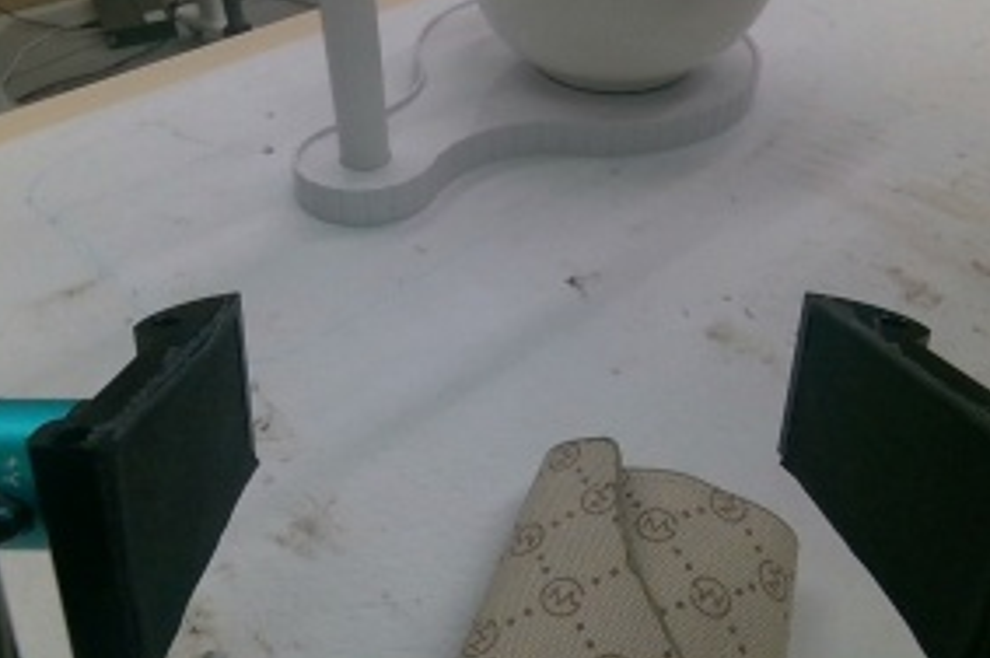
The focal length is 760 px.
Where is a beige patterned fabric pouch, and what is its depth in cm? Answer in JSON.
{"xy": [634, 617], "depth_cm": 14.2}
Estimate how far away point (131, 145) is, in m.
0.340
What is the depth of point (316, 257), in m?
0.278
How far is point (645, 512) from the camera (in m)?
0.166
